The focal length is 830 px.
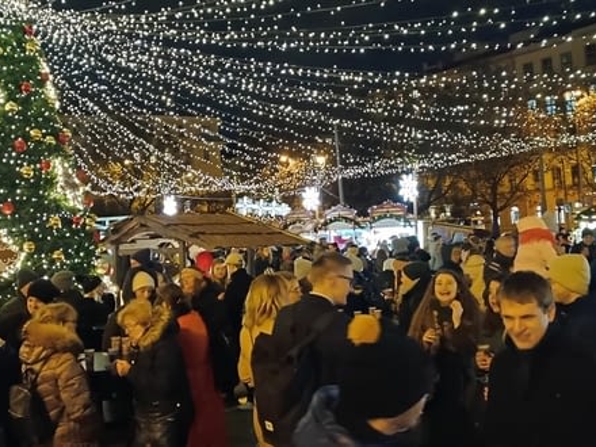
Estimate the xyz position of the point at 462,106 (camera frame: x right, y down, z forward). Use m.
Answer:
(8.62, -6.16, 44.03)

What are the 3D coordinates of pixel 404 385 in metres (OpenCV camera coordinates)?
(0.33, 0.50, 2.57)

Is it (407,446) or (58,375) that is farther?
(58,375)

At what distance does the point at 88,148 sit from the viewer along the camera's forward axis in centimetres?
4907

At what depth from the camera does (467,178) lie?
158 feet

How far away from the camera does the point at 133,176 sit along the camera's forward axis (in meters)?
47.3

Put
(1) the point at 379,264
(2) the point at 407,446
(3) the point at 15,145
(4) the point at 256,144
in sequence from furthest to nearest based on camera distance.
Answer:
(4) the point at 256,144, (1) the point at 379,264, (3) the point at 15,145, (2) the point at 407,446

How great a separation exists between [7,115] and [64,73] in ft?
20.2

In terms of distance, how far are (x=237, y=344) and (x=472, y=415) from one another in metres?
4.32

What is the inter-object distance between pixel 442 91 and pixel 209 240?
34.9 metres

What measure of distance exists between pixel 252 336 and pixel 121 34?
9886mm

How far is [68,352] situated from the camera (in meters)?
4.91

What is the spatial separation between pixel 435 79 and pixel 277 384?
37.9 m

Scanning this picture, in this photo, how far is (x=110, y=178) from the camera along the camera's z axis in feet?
153

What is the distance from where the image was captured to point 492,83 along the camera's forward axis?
4534cm

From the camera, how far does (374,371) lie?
8.40 ft

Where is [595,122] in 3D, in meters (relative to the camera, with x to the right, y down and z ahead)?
(13.96, -4.75, 39.83)

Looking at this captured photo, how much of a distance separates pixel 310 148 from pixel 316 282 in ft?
155

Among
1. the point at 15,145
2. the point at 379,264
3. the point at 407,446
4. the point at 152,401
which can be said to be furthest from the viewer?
the point at 379,264

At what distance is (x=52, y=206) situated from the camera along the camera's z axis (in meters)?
12.4

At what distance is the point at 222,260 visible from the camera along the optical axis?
42.3ft

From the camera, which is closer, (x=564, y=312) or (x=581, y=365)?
(x=581, y=365)
